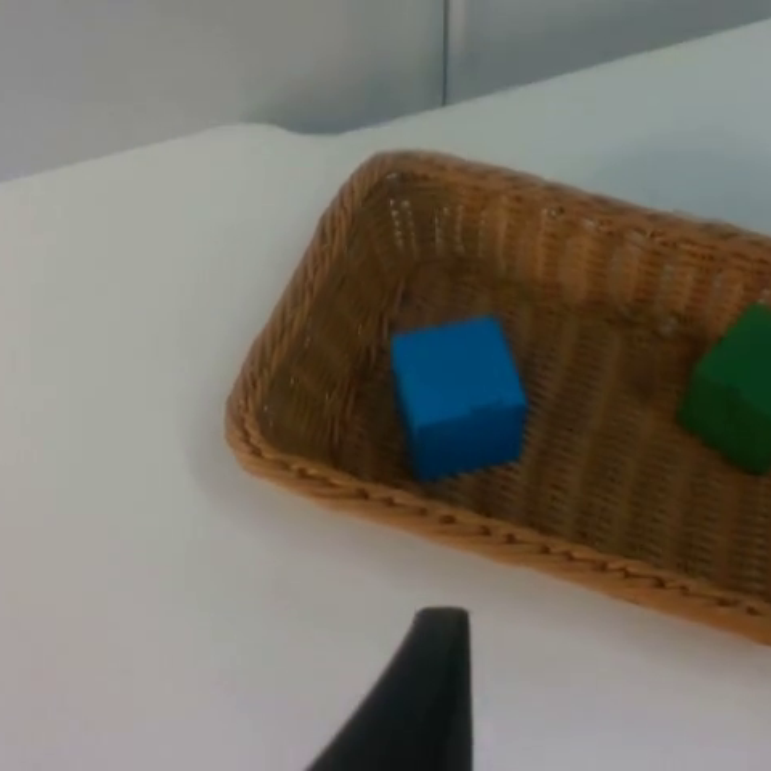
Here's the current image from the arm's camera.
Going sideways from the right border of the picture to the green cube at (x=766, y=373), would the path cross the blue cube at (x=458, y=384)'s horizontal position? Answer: no
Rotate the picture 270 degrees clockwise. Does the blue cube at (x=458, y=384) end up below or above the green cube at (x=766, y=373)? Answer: below
